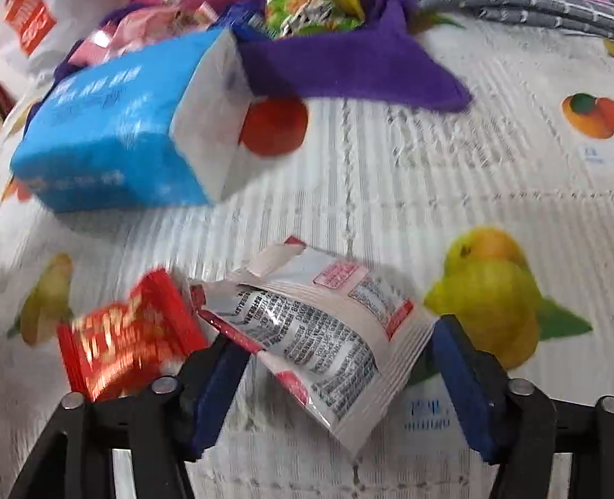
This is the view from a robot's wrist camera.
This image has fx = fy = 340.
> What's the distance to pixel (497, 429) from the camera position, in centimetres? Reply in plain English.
Pixel (497, 429) appears at a camera distance of 5.7 cm.
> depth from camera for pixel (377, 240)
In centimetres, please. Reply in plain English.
The z-distance from the camera to pixel (377, 240) is 14.2 cm.
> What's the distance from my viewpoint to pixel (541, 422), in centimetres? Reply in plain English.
From where the picture was taken, pixel (541, 422) is about 5.3 cm away.
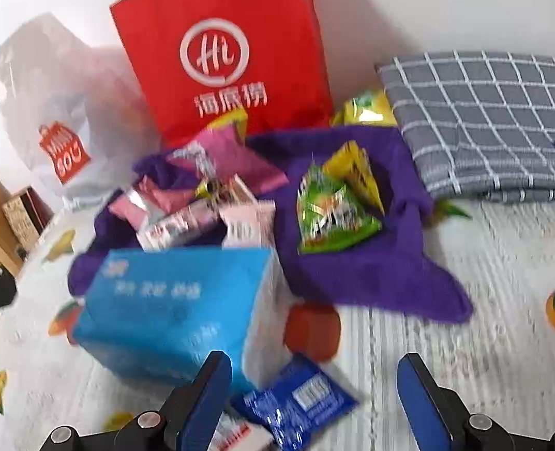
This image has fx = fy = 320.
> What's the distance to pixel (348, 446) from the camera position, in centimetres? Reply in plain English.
Pixel (348, 446) appears at a camera distance of 15.1 cm.
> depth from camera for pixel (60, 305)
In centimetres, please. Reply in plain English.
The z-distance from the camera to pixel (60, 305) is 31.1 cm.
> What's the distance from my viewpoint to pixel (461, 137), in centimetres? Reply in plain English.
From where the picture was taken, pixel (461, 137) is about 29.0 cm away.
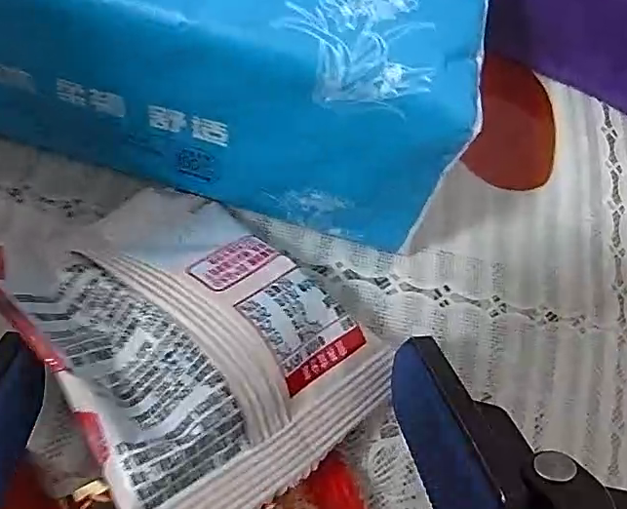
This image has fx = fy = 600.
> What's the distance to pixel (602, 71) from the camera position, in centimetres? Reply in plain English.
Pixel (602, 71) appears at a camera distance of 17.5 cm.
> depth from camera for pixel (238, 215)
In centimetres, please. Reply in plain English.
The z-distance from the camera to pixel (238, 215) is 14.6 cm.
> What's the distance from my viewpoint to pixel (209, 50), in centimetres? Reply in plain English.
From where the picture was taken, pixel (209, 50) is about 10.1 cm away.
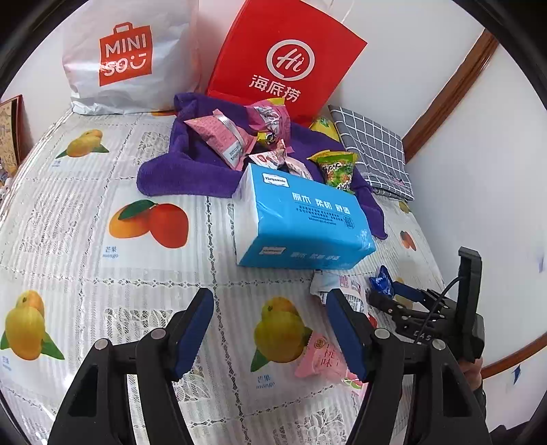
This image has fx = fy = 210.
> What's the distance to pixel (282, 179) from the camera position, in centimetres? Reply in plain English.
Pixel (282, 179) appears at a camera distance of 20.5 cm.
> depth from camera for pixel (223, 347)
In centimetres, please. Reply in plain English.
The z-distance from the camera to pixel (223, 347) is 15.1 cm.
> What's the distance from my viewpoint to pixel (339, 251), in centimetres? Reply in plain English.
From where the picture was taken, pixel (339, 251) is about 21.3 cm away.
